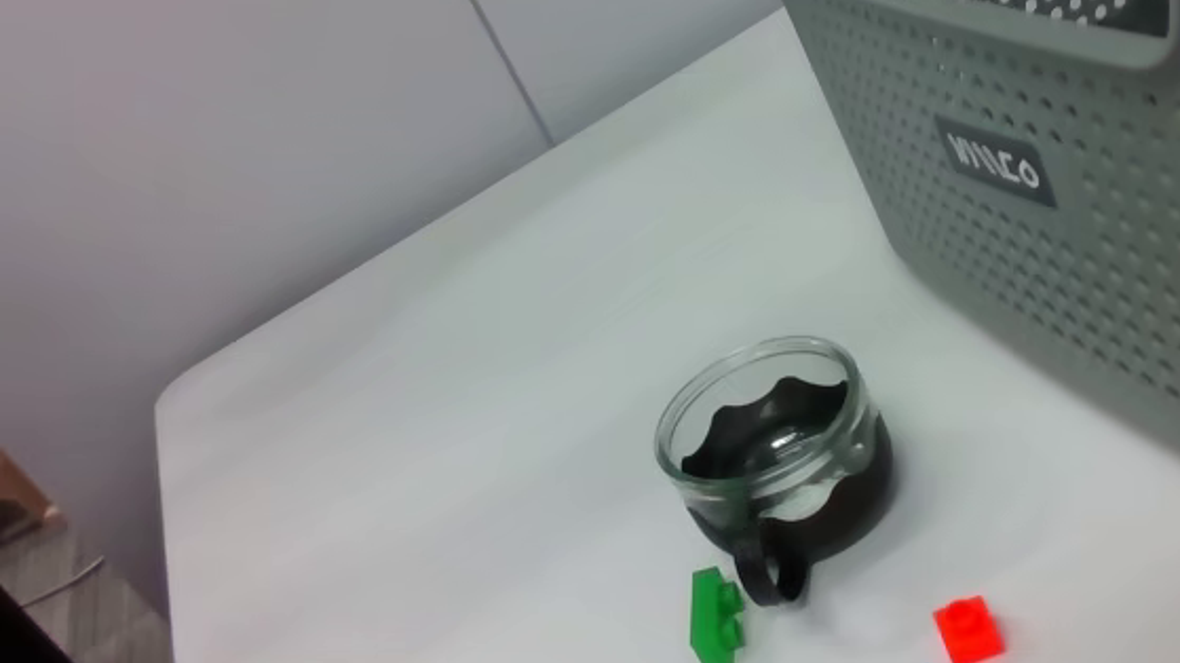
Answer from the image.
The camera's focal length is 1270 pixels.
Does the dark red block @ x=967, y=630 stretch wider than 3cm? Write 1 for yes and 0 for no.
0
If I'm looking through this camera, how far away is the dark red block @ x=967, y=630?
37.9cm
